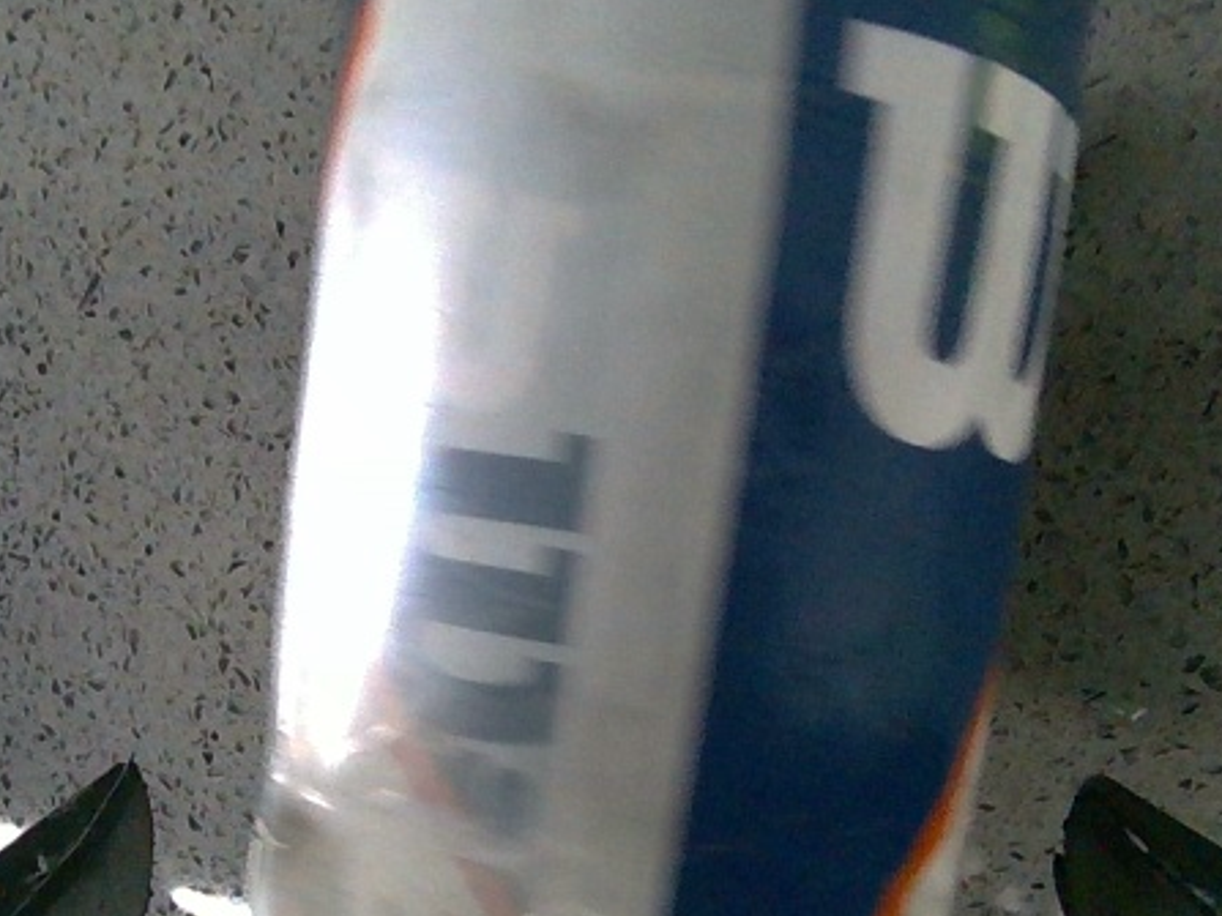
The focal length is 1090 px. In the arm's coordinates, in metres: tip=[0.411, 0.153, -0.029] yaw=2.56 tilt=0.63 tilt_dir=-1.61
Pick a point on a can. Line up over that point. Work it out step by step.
Can: at (687, 518)
Where the gripper would land: (581, 801)
Error right in the picture ≈ 0.014 m
Error up in the picture ≈ 0.025 m
Picture right, in the arm's axes = (cos(yaw), sin(yaw)) = (cos(2.56), sin(2.56)) = (-0.836, 0.549)
Picture up, in the arm's axes = (-sin(yaw), cos(yaw)) = (-0.549, -0.836)
Move = error right × picture right + error up × picture up = 0.014 × (-0.836, 0.549) + 0.025 × (-0.549, -0.836) = (-0.025, -0.013) m
New position = tip + move = (0.411, 0.153) + (-0.025, -0.013) = (0.386, 0.140) m
Length of the move = √((-0.025)² + (-0.013)²) = 0.028 m
Lined up to begin with (within 0.02 m)? 0.028 ≥ 0.02, so no
